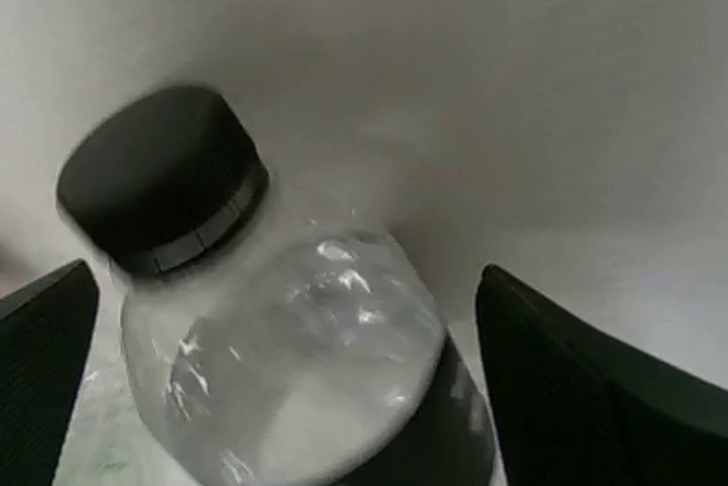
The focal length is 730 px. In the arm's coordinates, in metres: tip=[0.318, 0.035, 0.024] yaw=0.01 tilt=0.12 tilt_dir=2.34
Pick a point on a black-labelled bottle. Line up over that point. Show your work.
Black-labelled bottle: pixel (301, 377)
Going straight down, the gripper lands at: (284, 275)
Offset right in the picture ~ 0.007 m
Offset up in the picture ~ 0.016 m (measured parallel to the ground, though from here the point appears below the landing spot)
Picture right, in the arm's axes = (cos(yaw), sin(yaw)) = (cos(0.01), sin(0.01)) = (1.000, 0.010)
Picture up, in the arm's axes = (-sin(yaw), cos(yaw)) = (-0.010, 1.000)
Move = offset right * picture right + offset up * picture up = 0.007 * (1.000, 0.010) + 0.016 * (-0.010, 1.000) = (0.007, 0.016) m
Target = tip + move = (0.318, 0.035) + (0.007, 0.016) = (0.325, 0.051) m
Length of the move = sqrt(0.007**2 + 0.016**2) = 0.017 m
Lined up before the move (within 0.02 m)? 0.017 < 0.02, so yes
